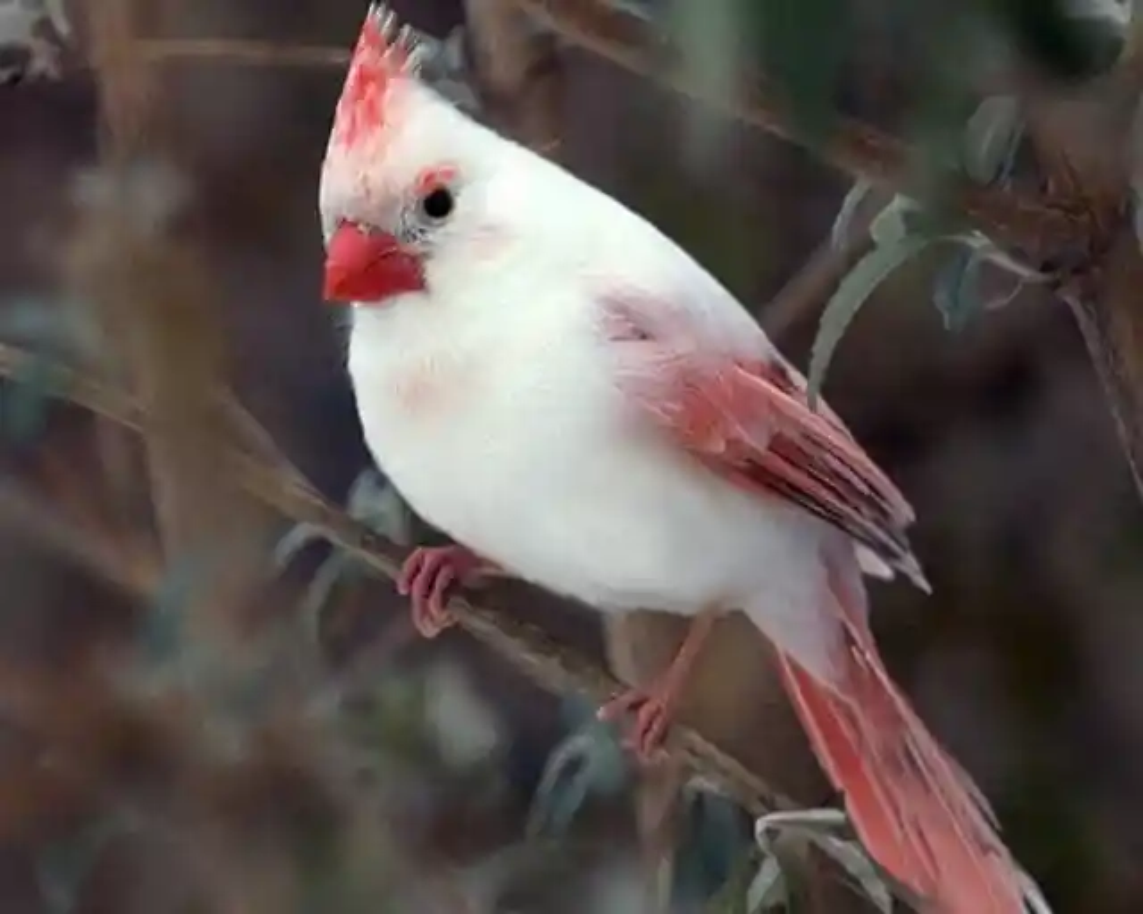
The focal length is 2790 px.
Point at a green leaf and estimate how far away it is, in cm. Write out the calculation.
Location: (854, 302)
Edge pixels: (808, 395), (906, 236)
Size in pixels = sqrt((906 - 808)^2 + (395 - 236)^2) = 187 px
Actual size: about 3.5 cm
Depth = focal length * actual size / size in pixels = 2790 * 3.5 / 187 = 52.2 cm
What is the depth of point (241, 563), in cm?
64.5
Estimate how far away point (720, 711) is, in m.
0.620
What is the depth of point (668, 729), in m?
0.578
